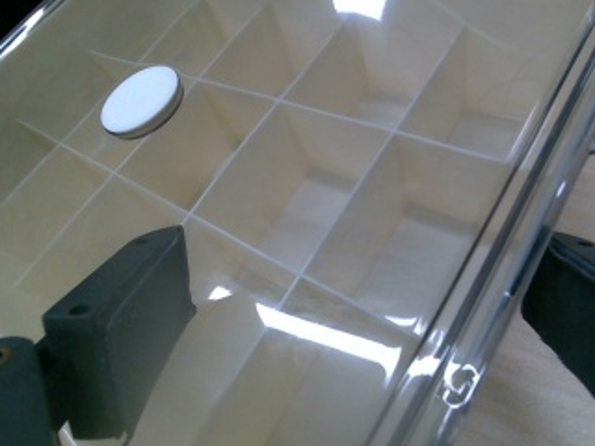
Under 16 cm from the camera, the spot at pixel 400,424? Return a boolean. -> True
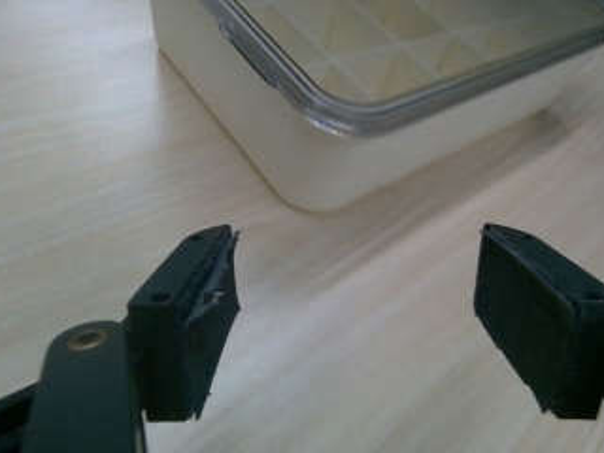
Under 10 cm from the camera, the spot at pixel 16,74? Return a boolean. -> False
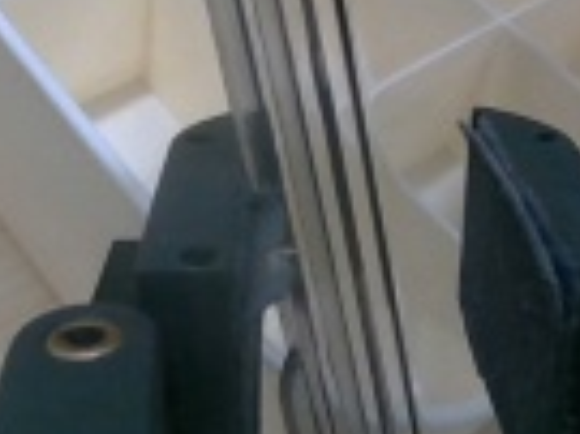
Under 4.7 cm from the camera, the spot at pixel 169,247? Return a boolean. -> False
